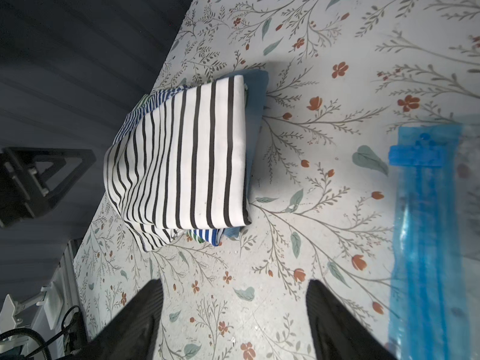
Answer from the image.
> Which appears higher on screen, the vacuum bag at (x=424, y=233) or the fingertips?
The vacuum bag at (x=424, y=233) is higher in the frame.
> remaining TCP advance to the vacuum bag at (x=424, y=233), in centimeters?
5.3 centimetres or so.
